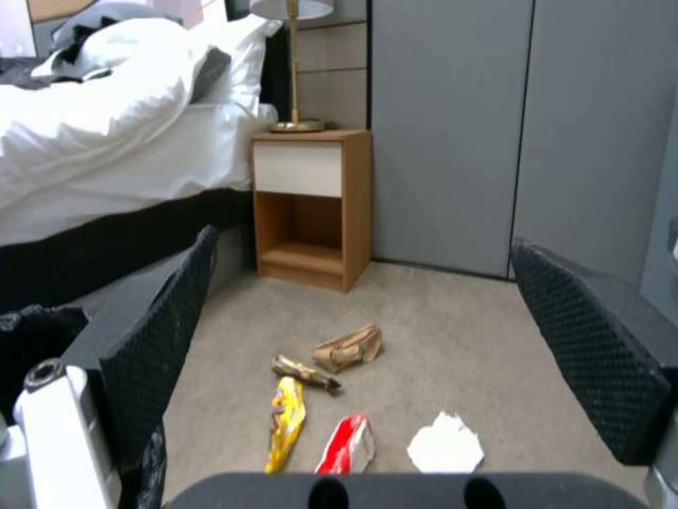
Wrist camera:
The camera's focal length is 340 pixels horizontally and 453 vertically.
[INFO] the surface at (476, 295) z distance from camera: 1.2 m
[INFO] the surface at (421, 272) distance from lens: 1.4 m
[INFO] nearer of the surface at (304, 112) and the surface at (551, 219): the surface at (551, 219)
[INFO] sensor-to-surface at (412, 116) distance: 1.3 m
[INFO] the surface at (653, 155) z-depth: 1.1 m
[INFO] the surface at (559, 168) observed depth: 1.2 m
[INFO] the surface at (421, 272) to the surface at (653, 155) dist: 0.8 m
